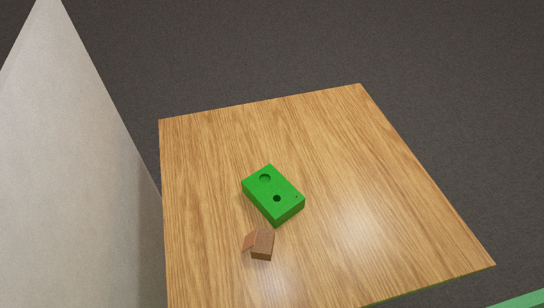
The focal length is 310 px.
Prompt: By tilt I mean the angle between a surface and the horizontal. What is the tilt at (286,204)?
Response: roughly 0°

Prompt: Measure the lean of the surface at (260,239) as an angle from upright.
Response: roughly 90°

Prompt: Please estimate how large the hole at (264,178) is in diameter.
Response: roughly 4.0 centimetres

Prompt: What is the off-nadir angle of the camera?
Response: roughly 40°

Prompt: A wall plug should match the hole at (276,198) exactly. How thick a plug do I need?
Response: roughly 2.7 centimetres

